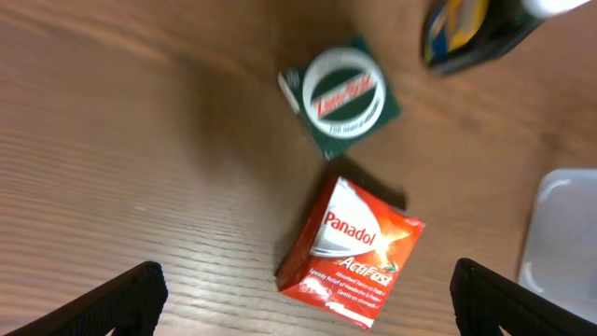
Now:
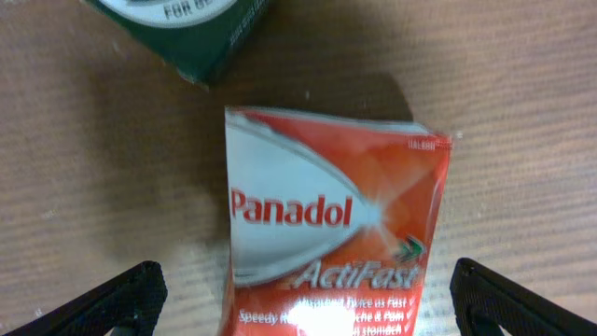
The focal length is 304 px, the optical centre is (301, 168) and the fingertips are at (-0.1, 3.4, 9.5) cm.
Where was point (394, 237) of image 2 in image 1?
[386, 259]
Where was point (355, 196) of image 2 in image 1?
[378, 234]
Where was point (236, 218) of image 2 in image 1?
[326, 224]
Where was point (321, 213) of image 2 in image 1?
[362, 236]
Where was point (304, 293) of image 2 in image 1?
[341, 270]
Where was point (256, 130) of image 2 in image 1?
[349, 190]
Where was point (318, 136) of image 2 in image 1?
[371, 202]
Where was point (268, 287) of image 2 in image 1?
[328, 260]
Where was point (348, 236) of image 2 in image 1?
[368, 250]
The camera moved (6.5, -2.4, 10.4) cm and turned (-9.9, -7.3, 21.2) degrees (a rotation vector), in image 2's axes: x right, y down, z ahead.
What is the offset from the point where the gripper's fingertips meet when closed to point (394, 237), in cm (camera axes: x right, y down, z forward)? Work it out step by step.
Match in image 1: (386, 259)
Lens distortion: small
Corrected for the turn = (386, 259) rotated by (9.9, 7.3, -21.2) degrees = (444, 164)
Disparity in y = 164 − 237 = -73 px
Pixels from centre = 164 − 168 = -4 px
Depth = (focal length × move down − pixels from centre × move ahead) / disparity = (304 × (-2.4) − (-4) × 10.4) / (-73) = (-729.6 − (-41.6)) / (-73) = -688 / (-73) = 9.4 cm
Right of the camera = (x − centre x) × depth / focal length = (394 − 301) × 9.4 / 304 = 2.9 cm
Down from the camera = (y − centre y) × depth / focal length = (237 − 168) × 9.4 / 304 = 2.1 cm
From the fingertips = (right, down, depth) − fingertips = (2.9, 2.1, 9.4) − (-0.1, 3.4, 9.5) = (3.0, -1.3, -0.1) cm
If I closed now, would that point be between the fingertips? maybe
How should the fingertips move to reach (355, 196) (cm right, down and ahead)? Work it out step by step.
Match in image 1: (378, 234)
Lens distortion: small
Corrected for the turn = (378, 234) rotated by (9.9, 7.3, -21.2) degrees = (428, 143)
Disparity in x = 428 − 355 = 73 px
Pixels from centre = 428 − 301 = 127 px
Depth = (focal length × move right − pixels from centre × move ahead) / disparity = (304 × 6.5 − 127 × 10.4) / 73 = (1976 − 1320.8) / 73 = 655.2 / 73 = 9.0 cm
Right of the camera = (x − centre x) × depth / focal length = (355 − 301) × 9.0 / 304 = 1.6 cm
Down from the camera = (y − centre y) × depth / focal length = (196 − 168) × 9.0 / 304 = 0.8 cm
From the fingertips = (right, down, depth) − fingertips = (1.6, 0.8, 9.0) − (-0.1, 3.4, 9.5) = (1.7, -2.6, -0.5) cm
If I closed now, would that point be between the fingertips? no
